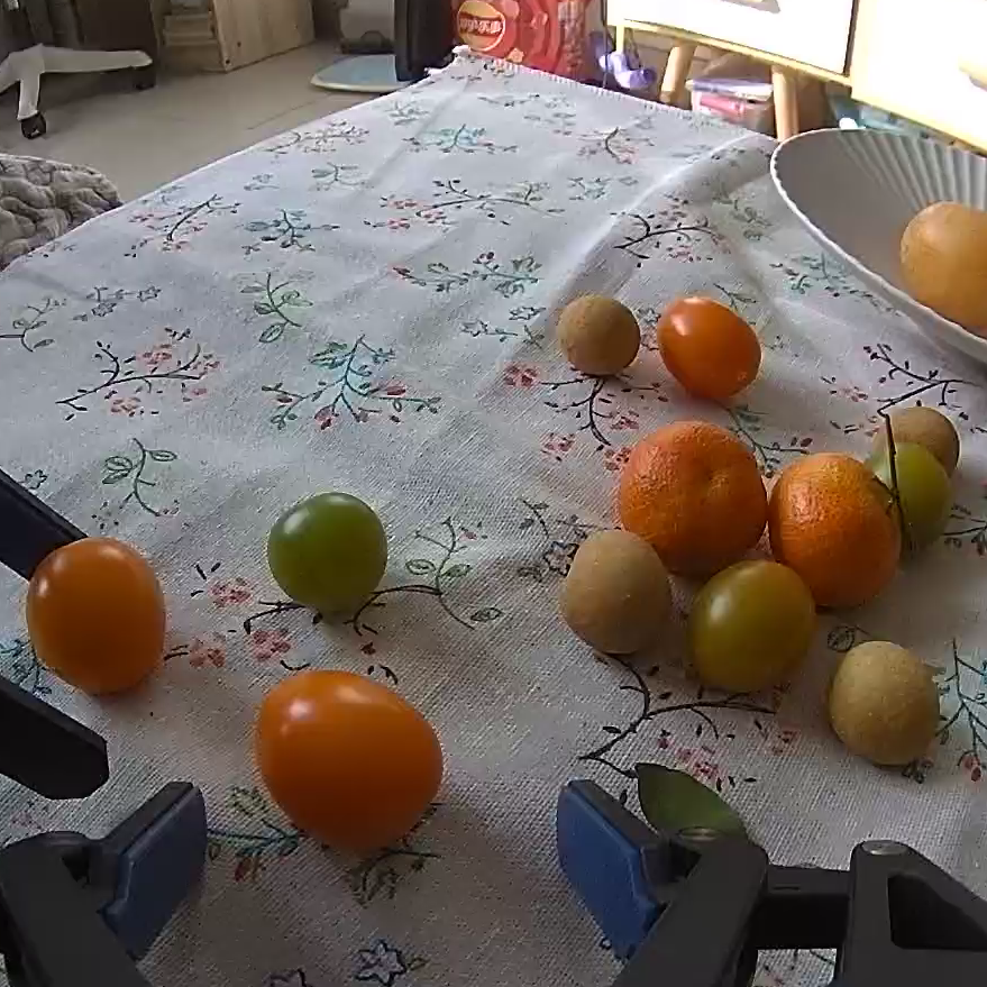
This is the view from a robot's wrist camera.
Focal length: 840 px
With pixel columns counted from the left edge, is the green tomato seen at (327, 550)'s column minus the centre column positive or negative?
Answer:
Negative.
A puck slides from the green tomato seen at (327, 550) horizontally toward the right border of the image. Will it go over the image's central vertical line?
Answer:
Yes.
